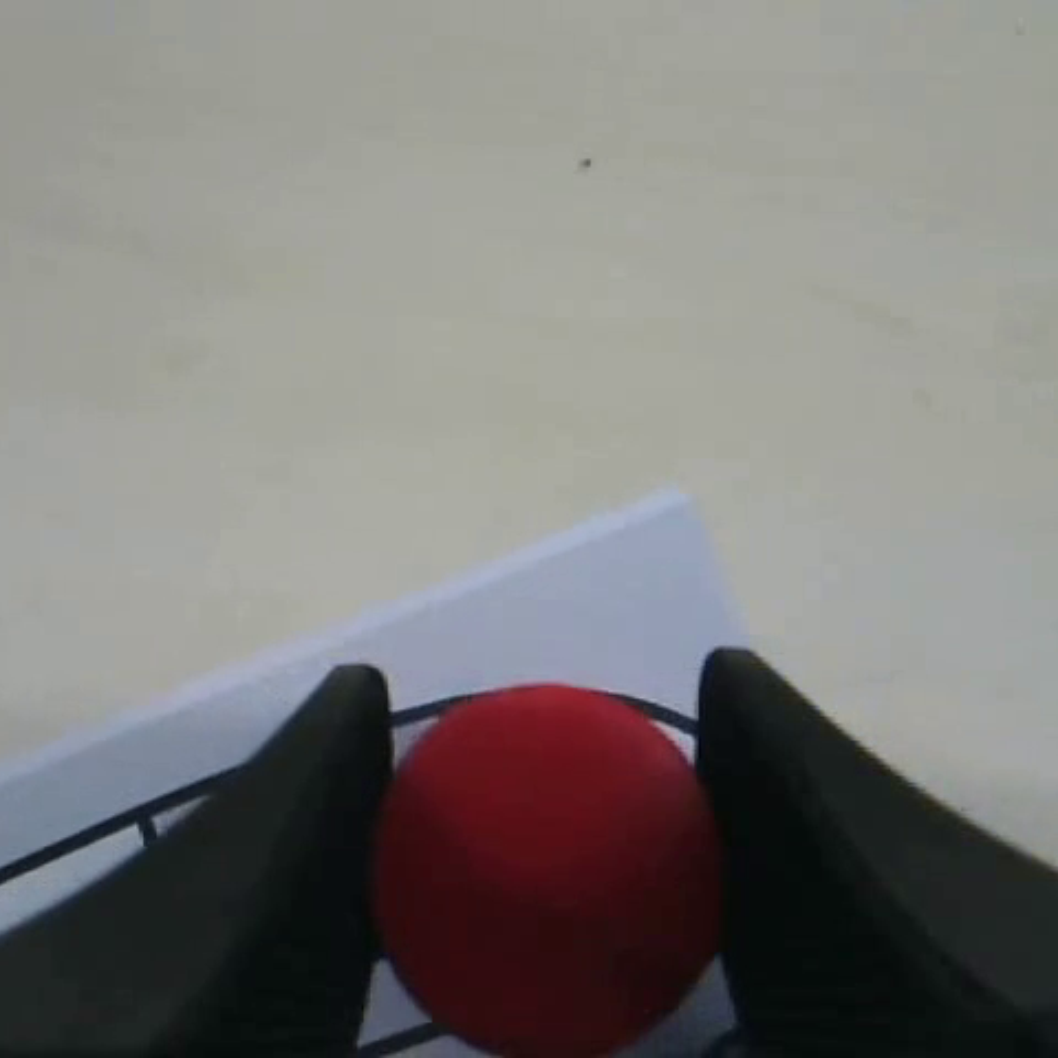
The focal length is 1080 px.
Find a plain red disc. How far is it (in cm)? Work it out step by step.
Position in the image: (549, 887)
Edge pixels: (375, 871), (719, 871)
Size in the image = 719 - 375 = 344 px
True size: about 3.2 cm
Distance from the camera = focal length * true size / size in the image = 1080 * 3.2 / 344 = 10.0 cm
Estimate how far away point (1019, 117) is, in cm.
21.0
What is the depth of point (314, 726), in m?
0.099
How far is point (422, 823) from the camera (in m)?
0.101
